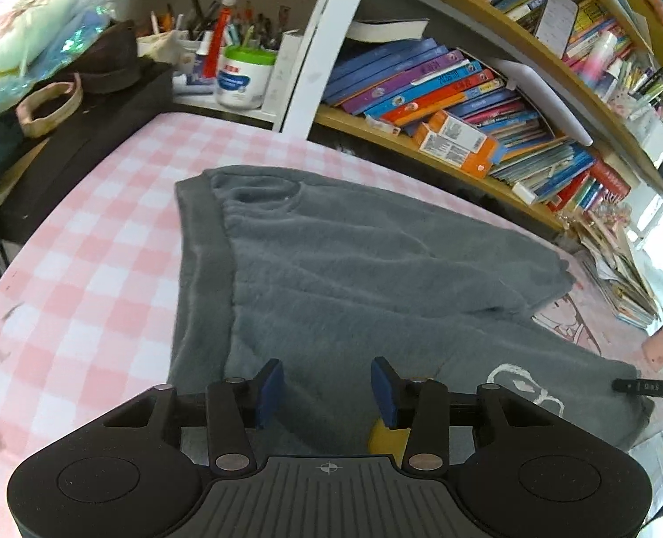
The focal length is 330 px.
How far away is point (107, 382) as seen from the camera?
14.5cm

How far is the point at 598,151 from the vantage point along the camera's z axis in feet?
1.86

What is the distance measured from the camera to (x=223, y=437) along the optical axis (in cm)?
6.6

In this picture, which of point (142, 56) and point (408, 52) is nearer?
point (142, 56)

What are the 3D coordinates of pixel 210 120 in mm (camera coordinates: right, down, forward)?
(-173, -216, 419)

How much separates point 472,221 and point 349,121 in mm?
245

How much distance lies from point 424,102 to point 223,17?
1.164 feet

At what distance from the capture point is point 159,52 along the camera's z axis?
0.39 meters

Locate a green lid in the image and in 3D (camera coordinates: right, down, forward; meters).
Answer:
(250, 55), at (-0.124, -0.332, 0.422)

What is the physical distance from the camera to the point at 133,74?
304mm

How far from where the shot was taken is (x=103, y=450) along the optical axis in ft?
0.17

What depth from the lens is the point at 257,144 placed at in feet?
1.33

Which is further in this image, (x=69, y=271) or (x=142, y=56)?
(x=142, y=56)

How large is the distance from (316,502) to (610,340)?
624 millimetres

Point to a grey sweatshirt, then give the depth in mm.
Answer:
(373, 268), 255 mm

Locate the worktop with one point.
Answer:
(86, 246)

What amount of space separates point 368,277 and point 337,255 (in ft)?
0.10

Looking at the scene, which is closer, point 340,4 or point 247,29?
point 340,4

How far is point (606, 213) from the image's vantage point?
606 millimetres

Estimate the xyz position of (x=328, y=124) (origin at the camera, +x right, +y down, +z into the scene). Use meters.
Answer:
(-0.005, -0.224, 0.475)
